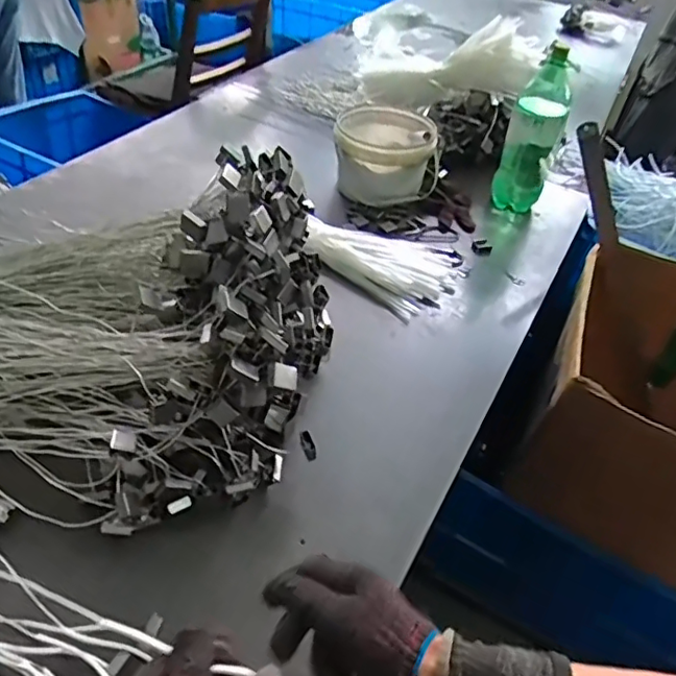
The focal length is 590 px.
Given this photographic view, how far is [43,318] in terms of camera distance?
80.9 centimetres

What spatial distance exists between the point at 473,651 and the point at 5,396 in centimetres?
62.4

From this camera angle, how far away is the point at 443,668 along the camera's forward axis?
41.6 cm

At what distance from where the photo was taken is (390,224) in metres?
1.220

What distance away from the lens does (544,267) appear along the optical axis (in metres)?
1.202

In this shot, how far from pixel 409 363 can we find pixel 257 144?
0.791 m

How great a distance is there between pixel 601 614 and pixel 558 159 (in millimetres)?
1136

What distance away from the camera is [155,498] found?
0.674 m

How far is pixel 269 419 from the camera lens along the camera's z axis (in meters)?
0.750

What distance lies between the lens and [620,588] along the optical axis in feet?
3.529

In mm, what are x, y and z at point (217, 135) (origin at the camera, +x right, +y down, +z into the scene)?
(-327, -551, 1615)

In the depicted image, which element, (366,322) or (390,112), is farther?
(390,112)

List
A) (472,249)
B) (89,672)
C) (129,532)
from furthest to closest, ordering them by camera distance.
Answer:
(472,249) → (129,532) → (89,672)

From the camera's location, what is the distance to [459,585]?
1.382 metres

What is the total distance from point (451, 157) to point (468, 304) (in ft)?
1.737

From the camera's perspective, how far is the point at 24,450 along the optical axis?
688 mm

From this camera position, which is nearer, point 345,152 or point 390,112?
point 345,152

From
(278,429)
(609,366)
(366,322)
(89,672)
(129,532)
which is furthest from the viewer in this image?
(609,366)

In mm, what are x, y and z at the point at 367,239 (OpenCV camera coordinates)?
(56, -186, 1124)

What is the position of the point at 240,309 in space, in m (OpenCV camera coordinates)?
(-0.110, -0.032, 0.673)

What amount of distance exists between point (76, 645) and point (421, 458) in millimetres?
678

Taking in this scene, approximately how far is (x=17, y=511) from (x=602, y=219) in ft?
4.007

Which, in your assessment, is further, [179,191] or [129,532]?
[179,191]
